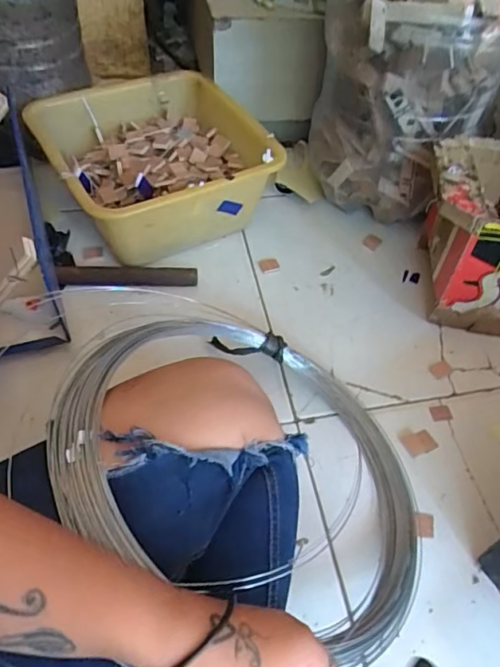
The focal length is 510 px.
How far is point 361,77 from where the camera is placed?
0.650 meters

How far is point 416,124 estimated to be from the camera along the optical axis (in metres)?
0.665

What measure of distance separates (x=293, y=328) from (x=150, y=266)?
212 mm

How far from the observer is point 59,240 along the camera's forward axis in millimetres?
709

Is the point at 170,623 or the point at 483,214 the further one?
the point at 483,214

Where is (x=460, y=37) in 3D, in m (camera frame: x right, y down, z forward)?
(0.242, -0.338, 0.598)

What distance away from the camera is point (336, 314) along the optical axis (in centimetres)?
67.5

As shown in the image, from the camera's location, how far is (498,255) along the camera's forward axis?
0.562 meters

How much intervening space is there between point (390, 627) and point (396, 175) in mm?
567

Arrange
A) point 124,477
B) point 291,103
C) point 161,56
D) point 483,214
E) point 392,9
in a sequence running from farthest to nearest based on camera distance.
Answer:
point 161,56 → point 291,103 → point 392,9 → point 483,214 → point 124,477

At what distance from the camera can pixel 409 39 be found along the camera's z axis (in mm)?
598

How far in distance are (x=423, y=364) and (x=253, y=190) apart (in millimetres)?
315

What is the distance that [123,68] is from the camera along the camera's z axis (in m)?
1.003

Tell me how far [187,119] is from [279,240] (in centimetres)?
23.7

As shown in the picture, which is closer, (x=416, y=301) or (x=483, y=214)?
(x=483, y=214)

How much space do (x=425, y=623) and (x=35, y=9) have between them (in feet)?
2.631

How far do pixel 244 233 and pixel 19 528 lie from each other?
573 millimetres

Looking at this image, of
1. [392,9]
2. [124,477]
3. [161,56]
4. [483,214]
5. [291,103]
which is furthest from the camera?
[161,56]

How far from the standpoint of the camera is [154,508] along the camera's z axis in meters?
0.348

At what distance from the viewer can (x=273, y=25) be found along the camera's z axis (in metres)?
0.775

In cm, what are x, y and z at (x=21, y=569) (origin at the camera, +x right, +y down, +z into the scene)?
(-11.1, 11.5, 25.1)

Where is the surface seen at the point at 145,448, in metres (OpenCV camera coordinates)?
(-0.072, 0.080, 0.358)

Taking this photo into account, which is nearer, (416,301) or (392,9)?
(392,9)
